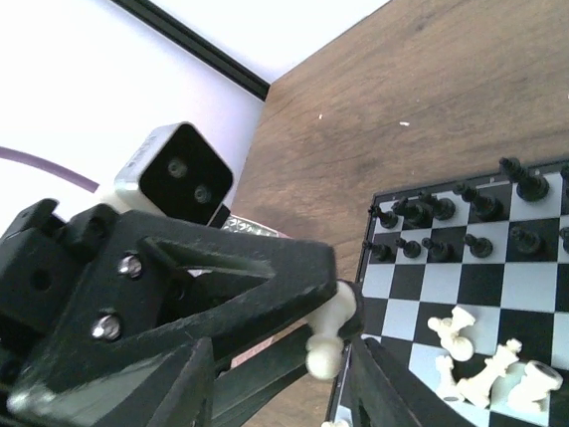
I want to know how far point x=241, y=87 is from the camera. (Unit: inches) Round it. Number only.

34

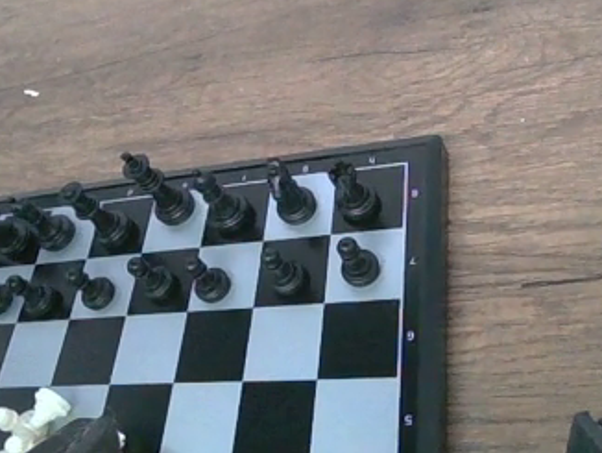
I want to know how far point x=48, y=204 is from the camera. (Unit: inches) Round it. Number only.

15

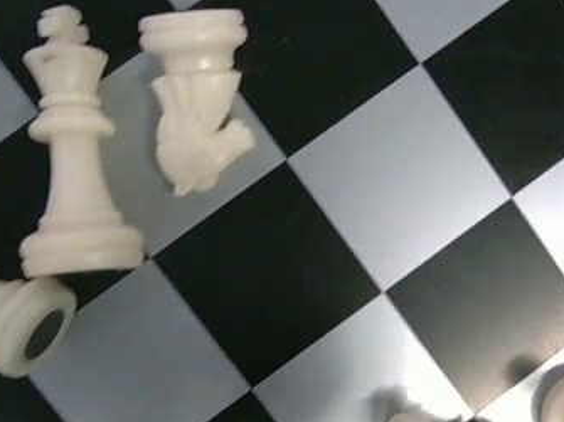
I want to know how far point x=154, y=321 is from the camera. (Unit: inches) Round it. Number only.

5

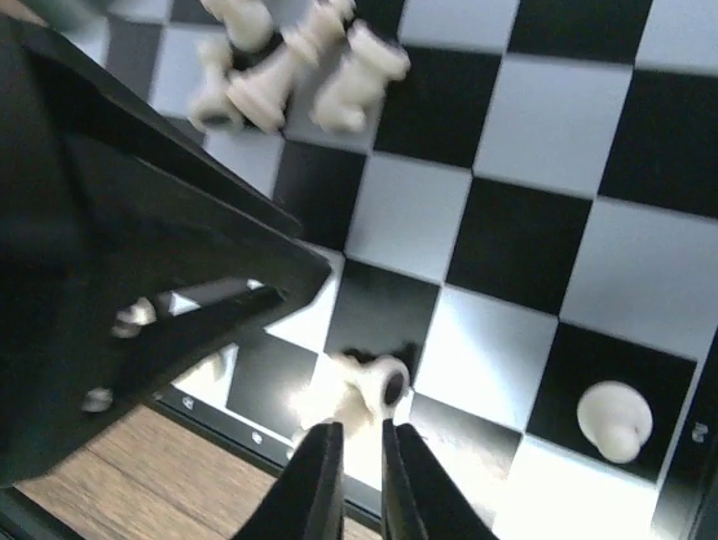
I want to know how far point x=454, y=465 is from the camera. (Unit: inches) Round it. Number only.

6

